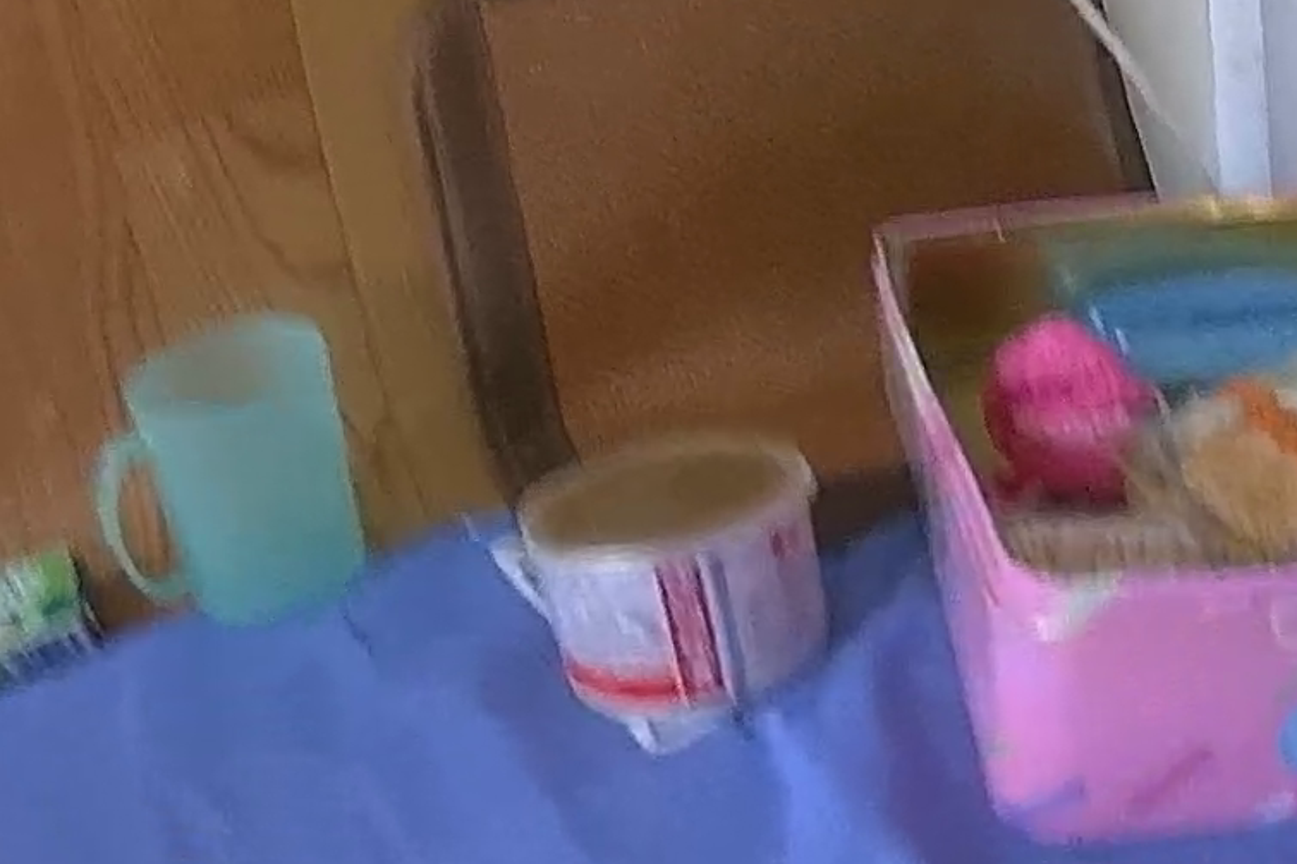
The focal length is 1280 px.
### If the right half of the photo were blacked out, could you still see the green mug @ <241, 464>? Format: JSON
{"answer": "yes"}

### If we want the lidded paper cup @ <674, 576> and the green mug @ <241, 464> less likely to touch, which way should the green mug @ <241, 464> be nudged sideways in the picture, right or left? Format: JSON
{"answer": "left"}

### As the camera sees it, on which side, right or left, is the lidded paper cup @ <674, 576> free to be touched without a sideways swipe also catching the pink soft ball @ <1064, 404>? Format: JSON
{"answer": "left"}

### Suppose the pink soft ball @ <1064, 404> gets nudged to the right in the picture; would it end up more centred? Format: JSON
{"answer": "no"}

